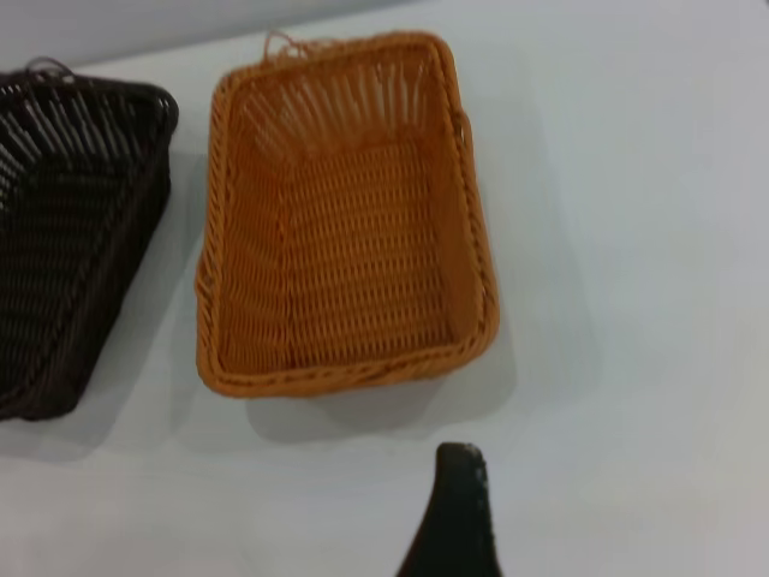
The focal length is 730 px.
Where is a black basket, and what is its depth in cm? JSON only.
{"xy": [72, 230], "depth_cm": 64.4}
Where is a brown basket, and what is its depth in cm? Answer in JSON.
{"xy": [343, 230], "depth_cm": 58.8}
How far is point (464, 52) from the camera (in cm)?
67.1
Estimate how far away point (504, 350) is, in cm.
51.7
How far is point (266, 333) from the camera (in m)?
0.530
